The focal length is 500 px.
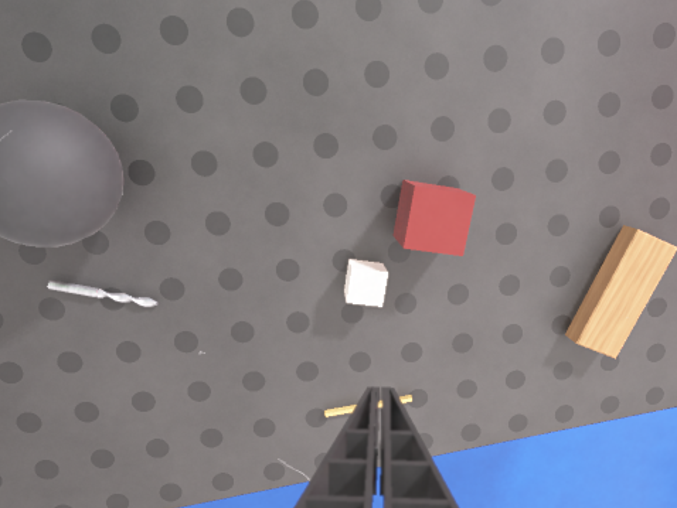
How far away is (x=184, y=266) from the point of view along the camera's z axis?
0.293 metres

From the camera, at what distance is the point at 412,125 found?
0.282 metres

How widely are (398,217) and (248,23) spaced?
5.04 inches

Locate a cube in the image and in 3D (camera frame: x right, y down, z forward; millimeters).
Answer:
(366, 282), at (16, 16, 281)

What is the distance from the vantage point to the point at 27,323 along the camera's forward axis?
11.63 inches

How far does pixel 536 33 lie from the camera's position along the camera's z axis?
10.81 inches

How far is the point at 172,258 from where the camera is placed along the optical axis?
11.48 inches

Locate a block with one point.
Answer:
(434, 218)

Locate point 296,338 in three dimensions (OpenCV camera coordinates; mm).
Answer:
(-25, 52, 308)

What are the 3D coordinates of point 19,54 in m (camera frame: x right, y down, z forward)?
(-0.157, -0.098, 0.263)

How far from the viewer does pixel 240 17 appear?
0.265m

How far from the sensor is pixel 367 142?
28.3cm

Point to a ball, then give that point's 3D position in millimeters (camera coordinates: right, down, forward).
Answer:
(37, 173), at (-122, -33, 215)

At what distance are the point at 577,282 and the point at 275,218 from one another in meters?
0.193

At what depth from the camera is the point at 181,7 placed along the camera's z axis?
10.33 inches
